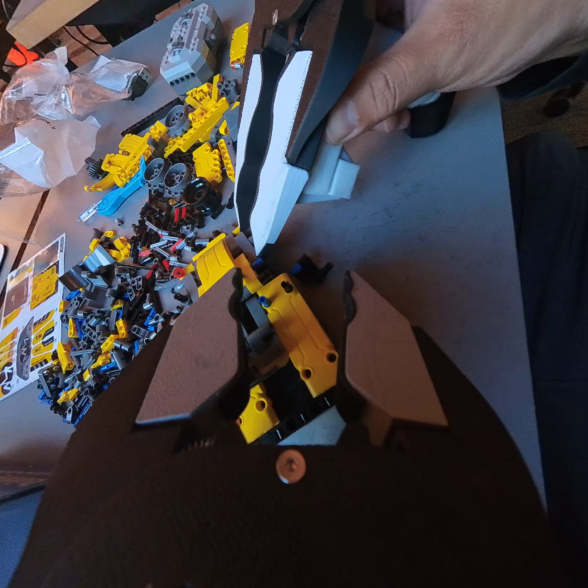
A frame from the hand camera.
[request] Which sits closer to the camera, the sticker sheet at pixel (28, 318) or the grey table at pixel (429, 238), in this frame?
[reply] The grey table
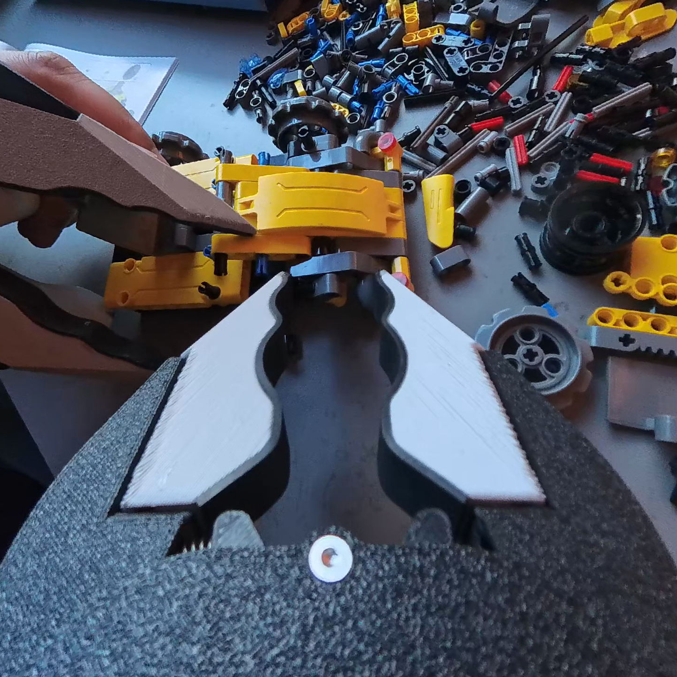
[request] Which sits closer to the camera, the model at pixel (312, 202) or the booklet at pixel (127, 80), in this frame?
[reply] The model
